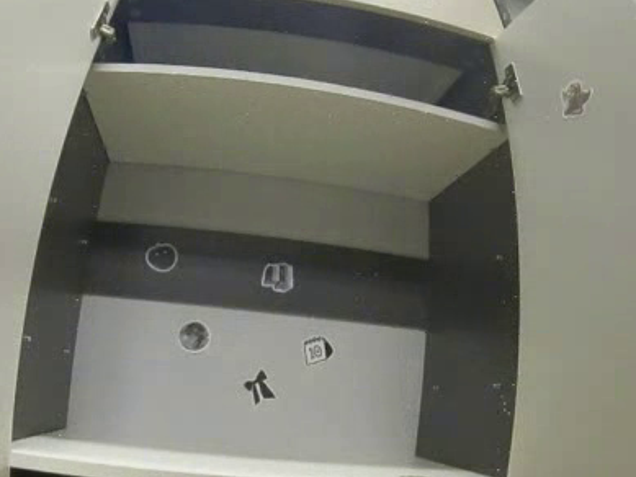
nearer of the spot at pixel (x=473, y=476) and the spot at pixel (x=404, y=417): the spot at pixel (x=473, y=476)
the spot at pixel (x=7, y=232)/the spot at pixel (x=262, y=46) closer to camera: the spot at pixel (x=7, y=232)
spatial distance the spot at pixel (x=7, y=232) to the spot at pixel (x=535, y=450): 46.2 centimeters
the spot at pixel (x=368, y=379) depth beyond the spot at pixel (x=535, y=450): 28.4 centimeters
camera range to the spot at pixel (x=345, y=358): 66.8 centimeters
